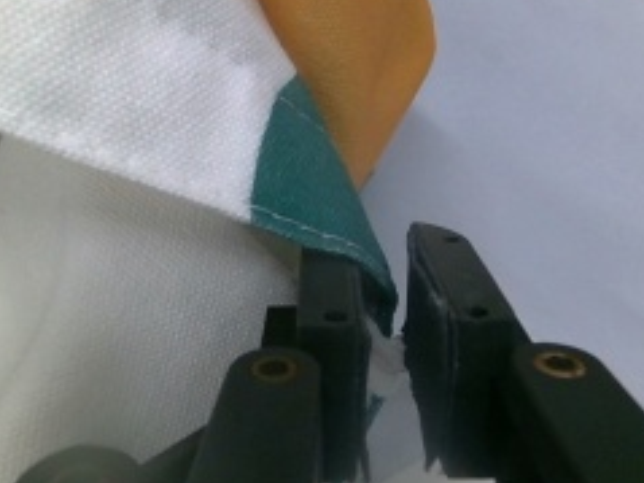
> Give me the direct distance from the spot at [365, 106] to the teal-edged hem at [316, 206]. Use cm.
Roughly 4.6 centimetres
> Give me the direct distance from the spot at [478, 325] to the spot at [219, 300]. Use cm.
Roughly 4.0 centimetres
> Give me the direct distance from the spot at [335, 449] to the spot at [507, 392]. Use cm.
Roughly 2.4 centimetres
> Give me the direct distance from the spot at [163, 222] to the spot at [98, 244]. Use cm.
Roughly 1.1 centimetres
> Tell me how far into the scene the spot at [507, 392] sits, measured from the camera. Use cm.
Roughly 7.2 centimetres
